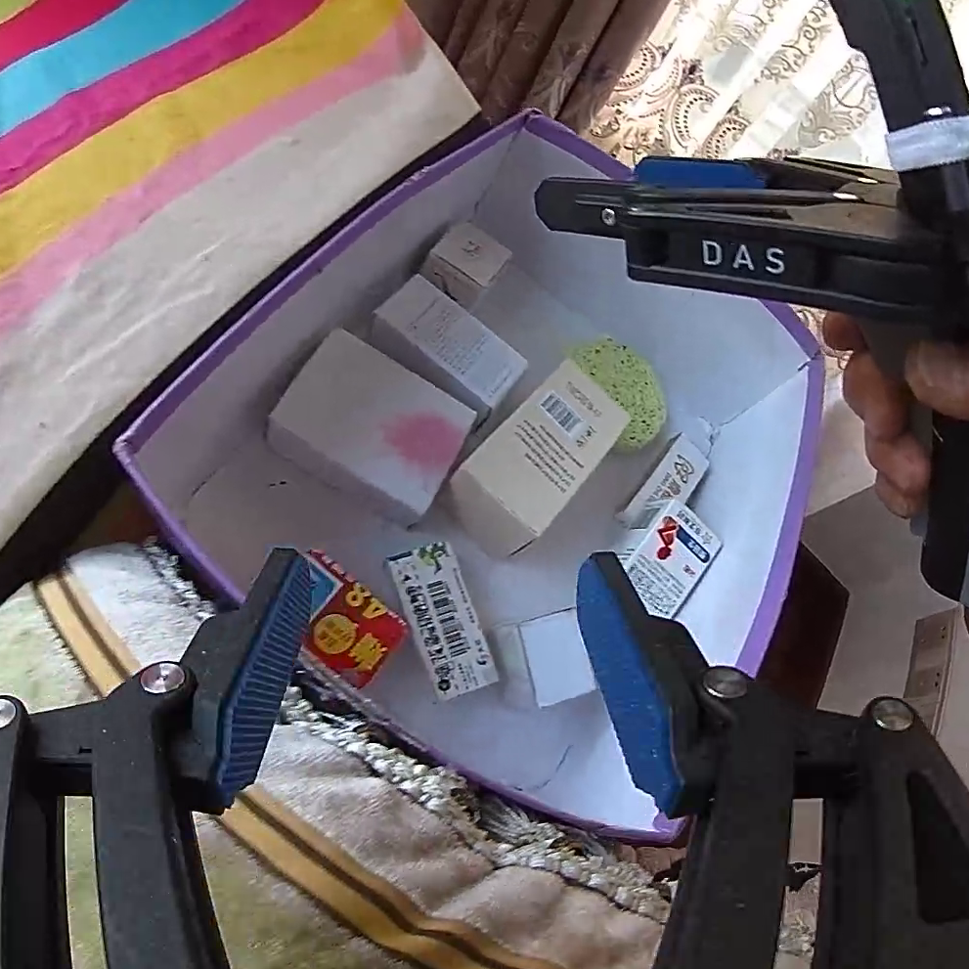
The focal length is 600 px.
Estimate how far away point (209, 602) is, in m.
0.173
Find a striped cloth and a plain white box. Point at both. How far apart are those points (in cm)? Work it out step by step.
Striped cloth: at (51, 74), depth ~ 24.4 cm
Plain white box: at (355, 418), depth ~ 28.9 cm
Gap in the image plane ~ 25.6 cm
Depth gap = 28.9 - 24.4 = 4.5 cm
Straight-line distance = sqrt(gap in the image plane**2 + depth gap**2) = sqrt(25.6**2 + 4.5**2) = 26.0 cm
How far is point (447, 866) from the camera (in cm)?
11.0
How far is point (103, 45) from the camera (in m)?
0.265
